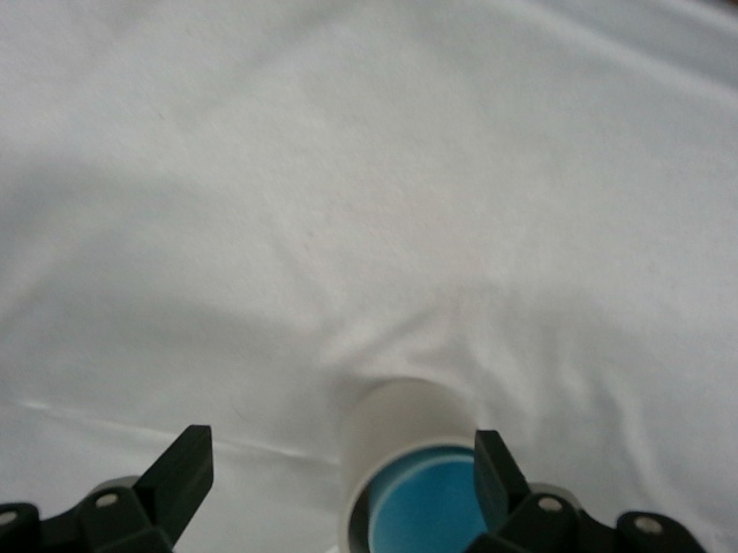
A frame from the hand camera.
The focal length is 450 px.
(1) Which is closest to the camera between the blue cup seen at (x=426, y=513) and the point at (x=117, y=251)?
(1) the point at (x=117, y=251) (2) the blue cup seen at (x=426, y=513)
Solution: (2)
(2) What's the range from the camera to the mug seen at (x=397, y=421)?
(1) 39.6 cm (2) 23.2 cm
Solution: (2)
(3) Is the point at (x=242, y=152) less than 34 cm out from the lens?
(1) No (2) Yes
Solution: (2)
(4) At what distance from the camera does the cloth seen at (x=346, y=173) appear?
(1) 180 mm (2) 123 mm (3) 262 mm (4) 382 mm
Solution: (3)
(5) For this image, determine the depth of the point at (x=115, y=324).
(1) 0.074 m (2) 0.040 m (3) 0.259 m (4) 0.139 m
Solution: (3)
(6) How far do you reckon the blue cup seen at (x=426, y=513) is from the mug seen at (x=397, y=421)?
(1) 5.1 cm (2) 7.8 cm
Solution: (1)
